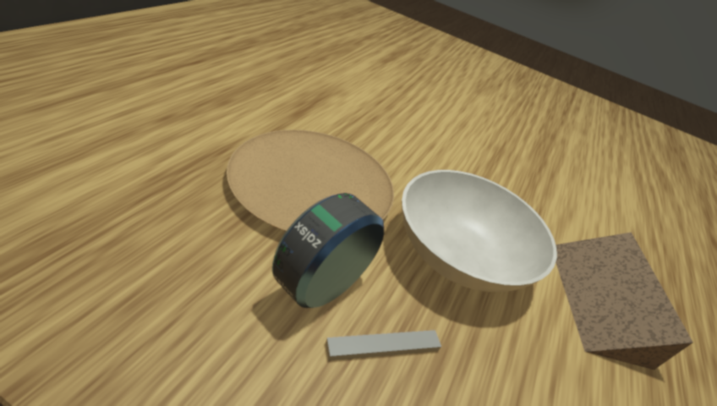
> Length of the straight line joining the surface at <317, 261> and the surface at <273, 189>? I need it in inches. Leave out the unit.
6.2
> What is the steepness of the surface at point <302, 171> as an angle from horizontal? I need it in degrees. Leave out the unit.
0
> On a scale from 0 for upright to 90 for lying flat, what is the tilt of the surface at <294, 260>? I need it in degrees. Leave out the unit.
24
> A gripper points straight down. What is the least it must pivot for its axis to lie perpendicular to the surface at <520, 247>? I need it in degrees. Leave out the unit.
50
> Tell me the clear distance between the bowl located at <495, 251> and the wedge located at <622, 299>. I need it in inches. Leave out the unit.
1.9
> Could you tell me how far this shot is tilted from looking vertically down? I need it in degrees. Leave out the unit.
51
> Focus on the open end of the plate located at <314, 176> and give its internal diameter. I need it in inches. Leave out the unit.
6.4
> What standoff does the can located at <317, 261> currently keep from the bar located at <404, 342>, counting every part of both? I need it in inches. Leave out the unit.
0.9
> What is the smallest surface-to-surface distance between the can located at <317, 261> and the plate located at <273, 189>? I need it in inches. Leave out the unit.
0.4
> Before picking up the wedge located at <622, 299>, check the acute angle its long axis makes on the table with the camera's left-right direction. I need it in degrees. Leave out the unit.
82
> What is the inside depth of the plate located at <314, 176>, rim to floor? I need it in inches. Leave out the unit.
0.4
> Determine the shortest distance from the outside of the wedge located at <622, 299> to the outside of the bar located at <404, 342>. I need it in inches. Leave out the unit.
5.2
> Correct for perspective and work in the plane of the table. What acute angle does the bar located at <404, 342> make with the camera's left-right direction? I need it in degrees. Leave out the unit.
12
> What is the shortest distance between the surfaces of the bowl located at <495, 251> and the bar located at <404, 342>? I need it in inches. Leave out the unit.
1.7
